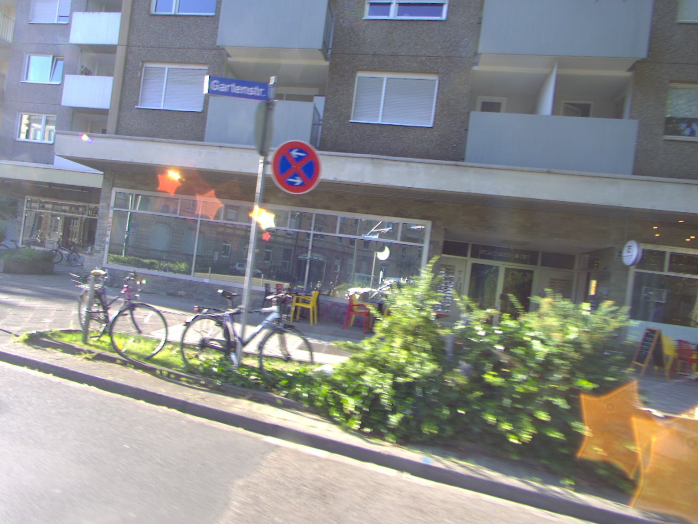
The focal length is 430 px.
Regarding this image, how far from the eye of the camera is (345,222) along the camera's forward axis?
11943 mm

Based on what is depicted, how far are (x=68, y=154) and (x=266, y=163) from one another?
993cm

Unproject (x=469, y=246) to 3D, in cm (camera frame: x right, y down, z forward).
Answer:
(385, -45, 1405)

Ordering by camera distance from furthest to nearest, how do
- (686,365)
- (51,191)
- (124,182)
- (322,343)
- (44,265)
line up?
(51,191) > (44,265) > (124,182) > (686,365) > (322,343)

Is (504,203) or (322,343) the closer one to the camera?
(322,343)

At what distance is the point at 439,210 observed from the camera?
11.5 meters

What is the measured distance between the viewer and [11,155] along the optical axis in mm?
20123

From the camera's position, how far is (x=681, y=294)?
57.4ft

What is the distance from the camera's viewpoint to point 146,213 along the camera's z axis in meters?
12.9

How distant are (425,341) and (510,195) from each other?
6708 mm

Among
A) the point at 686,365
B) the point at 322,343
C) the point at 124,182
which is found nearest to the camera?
the point at 322,343

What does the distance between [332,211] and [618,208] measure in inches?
263

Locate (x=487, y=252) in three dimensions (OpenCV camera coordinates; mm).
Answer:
(4375, -296, 13949)

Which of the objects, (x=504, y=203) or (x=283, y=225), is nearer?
(x=504, y=203)

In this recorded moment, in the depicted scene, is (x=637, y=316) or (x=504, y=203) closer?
(x=504, y=203)

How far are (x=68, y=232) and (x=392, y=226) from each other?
769 inches

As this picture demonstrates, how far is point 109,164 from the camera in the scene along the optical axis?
11924 millimetres

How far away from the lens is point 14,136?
66.3 ft

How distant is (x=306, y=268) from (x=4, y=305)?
682 cm

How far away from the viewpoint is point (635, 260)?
10155 millimetres

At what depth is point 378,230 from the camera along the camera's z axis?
11.8m

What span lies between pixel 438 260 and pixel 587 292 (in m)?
5.45

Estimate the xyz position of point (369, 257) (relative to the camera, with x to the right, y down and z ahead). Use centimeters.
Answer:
(55, -11, 1177)
